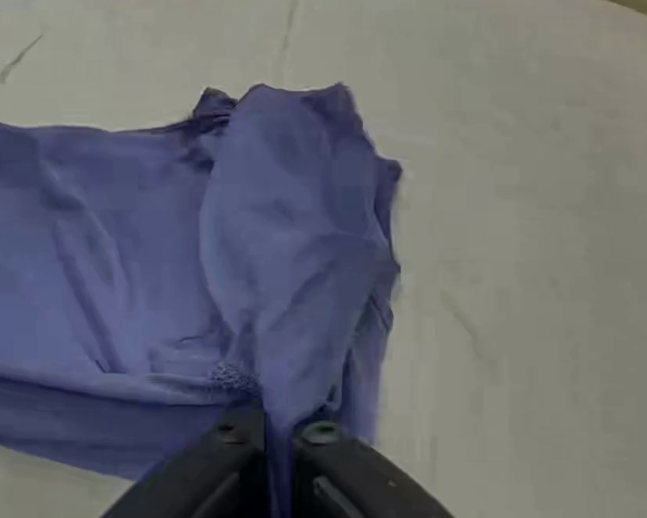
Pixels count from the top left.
estimated depth of the spot at (431, 317):
12.1 inches
the spot at (453, 48) ↔ the spot at (154, 98) distance:
15.4 inches
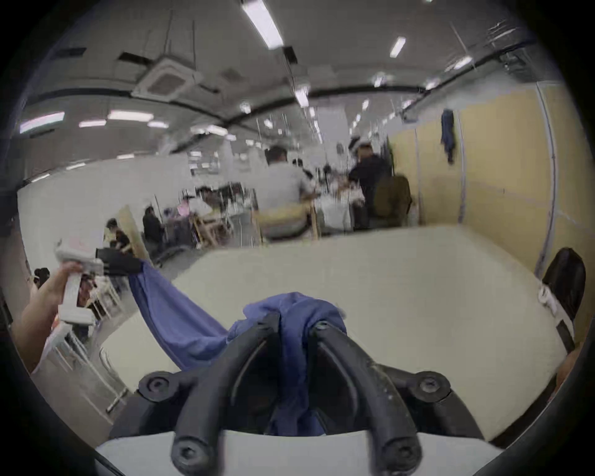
estimated depth of the spot at (287, 106):
203.0 inches
the spot at (352, 269) ↔ the spot at (396, 119) distance:
131.1 inches
